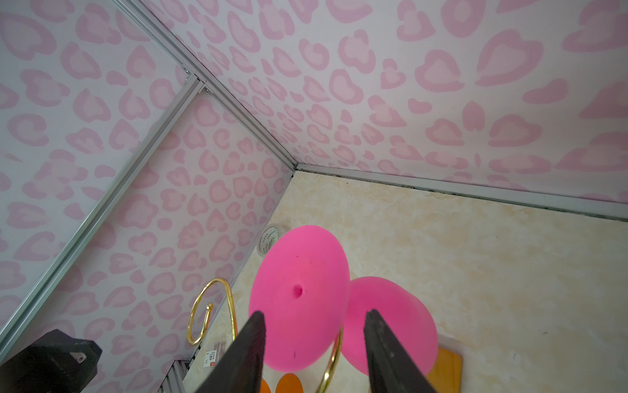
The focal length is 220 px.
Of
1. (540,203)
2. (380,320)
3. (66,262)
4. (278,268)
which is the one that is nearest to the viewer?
(380,320)

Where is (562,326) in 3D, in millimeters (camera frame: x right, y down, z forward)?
(326, 156, 285)

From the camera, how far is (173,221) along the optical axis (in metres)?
0.64

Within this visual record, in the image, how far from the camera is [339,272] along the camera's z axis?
11.8 cm

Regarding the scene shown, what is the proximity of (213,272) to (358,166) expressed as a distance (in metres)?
0.58

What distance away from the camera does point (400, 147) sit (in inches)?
18.50

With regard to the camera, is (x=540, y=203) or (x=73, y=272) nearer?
(x=540, y=203)

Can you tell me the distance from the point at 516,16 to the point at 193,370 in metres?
0.94

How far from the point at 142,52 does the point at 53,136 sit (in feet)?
0.84

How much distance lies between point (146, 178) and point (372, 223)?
0.59 meters

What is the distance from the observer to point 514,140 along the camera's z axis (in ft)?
1.06

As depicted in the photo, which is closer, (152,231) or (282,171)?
(152,231)

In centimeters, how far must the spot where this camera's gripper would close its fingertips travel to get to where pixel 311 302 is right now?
2.6

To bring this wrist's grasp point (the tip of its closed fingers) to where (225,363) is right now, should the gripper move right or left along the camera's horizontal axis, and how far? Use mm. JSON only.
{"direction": "left", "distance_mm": 25}

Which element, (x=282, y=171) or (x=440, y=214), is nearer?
(x=440, y=214)

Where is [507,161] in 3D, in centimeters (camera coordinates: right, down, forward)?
(32.0, -5.5, 35.9)

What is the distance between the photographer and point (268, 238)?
0.69m

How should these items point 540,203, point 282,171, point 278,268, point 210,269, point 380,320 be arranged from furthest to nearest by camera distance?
point 282,171, point 210,269, point 540,203, point 278,268, point 380,320

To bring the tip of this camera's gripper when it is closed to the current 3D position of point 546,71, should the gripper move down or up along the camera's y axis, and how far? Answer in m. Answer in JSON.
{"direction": "up", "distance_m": 0.179}

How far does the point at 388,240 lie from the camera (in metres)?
0.48

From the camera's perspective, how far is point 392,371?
0.06m

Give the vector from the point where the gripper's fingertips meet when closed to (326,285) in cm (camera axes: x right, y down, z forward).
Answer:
(0.9, -0.6, 2.5)

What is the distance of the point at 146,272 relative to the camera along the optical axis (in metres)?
0.62

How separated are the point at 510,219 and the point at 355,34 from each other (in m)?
0.38

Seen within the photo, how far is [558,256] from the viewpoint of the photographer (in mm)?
316

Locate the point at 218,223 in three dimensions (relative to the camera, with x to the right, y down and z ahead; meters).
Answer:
(-0.312, 0.079, 0.728)

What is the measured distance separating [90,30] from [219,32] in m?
0.28
